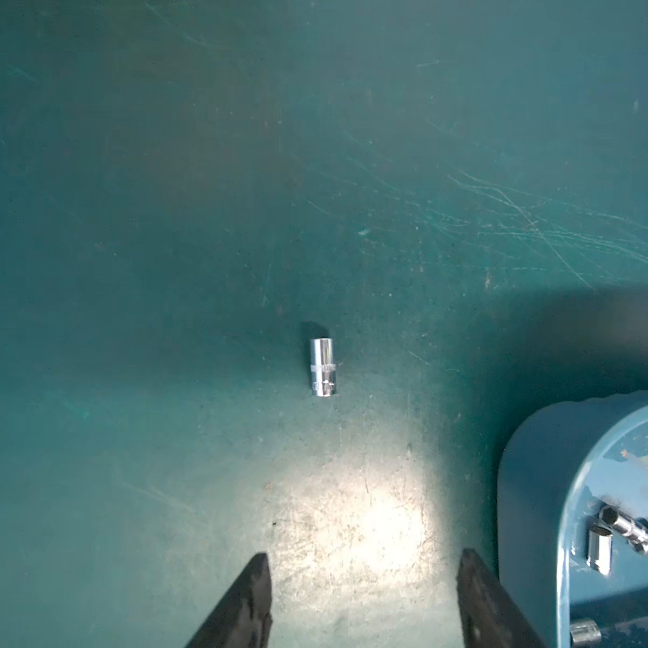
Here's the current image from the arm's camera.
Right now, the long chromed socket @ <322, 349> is 9 centimeters from the gripper tips.
